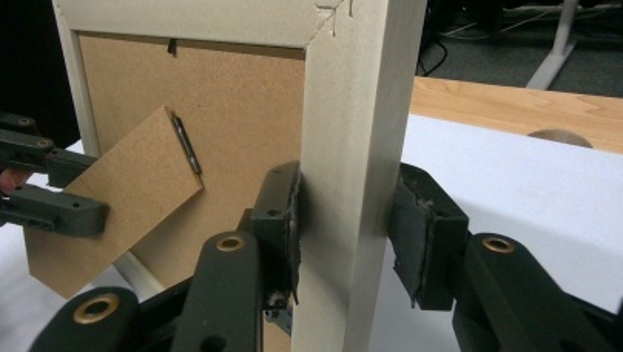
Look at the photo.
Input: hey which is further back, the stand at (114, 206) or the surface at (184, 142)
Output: The stand at (114, 206).
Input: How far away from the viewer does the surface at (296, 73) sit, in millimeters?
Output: About 99 millimeters.
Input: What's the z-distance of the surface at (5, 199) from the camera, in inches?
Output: About 7.3 inches.
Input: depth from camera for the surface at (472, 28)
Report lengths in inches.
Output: About 65.0 inches.
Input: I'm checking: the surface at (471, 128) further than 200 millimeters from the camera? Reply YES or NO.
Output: YES.
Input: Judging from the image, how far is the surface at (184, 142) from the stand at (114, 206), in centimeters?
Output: About 6.5 centimeters.
